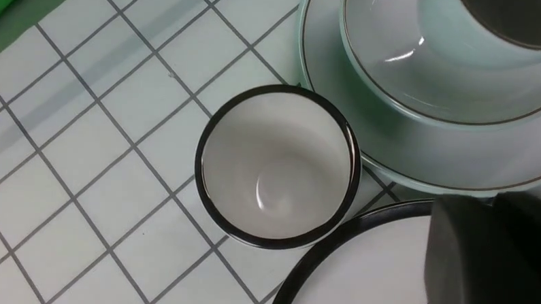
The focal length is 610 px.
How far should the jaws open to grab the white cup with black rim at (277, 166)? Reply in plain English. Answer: That'd be about 0.076 metres.
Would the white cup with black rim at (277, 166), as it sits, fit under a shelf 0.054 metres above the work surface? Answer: No
